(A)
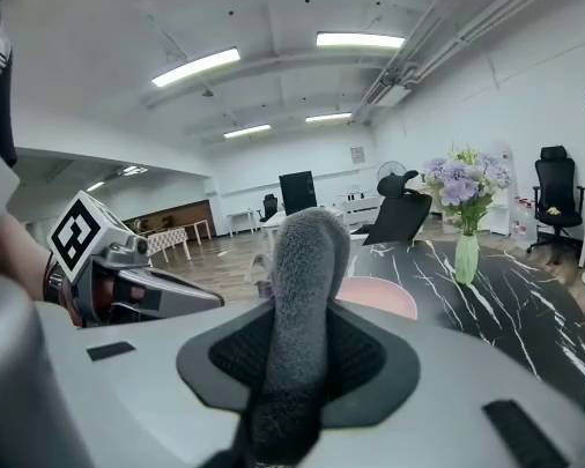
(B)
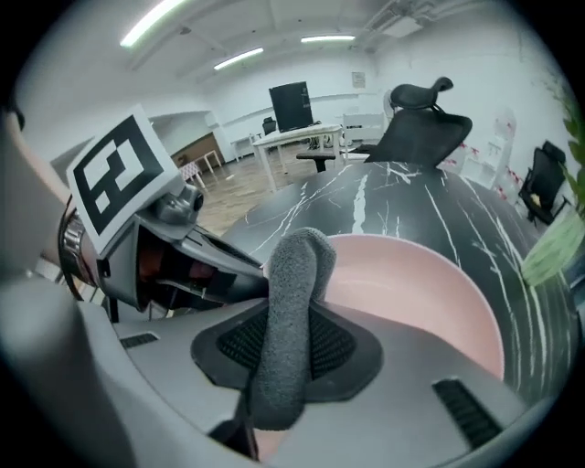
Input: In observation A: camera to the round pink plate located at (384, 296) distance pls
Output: approx. 0.37 m
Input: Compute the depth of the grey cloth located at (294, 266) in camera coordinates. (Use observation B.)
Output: approx. 0.10 m
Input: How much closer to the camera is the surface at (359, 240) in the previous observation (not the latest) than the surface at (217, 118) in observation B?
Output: 1.91 m
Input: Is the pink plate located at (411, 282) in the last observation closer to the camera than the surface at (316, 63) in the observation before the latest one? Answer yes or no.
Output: yes
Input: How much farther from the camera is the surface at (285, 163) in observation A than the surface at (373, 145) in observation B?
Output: 4.04 m
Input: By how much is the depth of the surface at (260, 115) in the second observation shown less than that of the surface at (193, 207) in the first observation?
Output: 1.77 m
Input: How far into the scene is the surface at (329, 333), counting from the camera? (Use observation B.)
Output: approx. 0.07 m
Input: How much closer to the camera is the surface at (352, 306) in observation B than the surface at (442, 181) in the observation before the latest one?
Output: 0.15 m
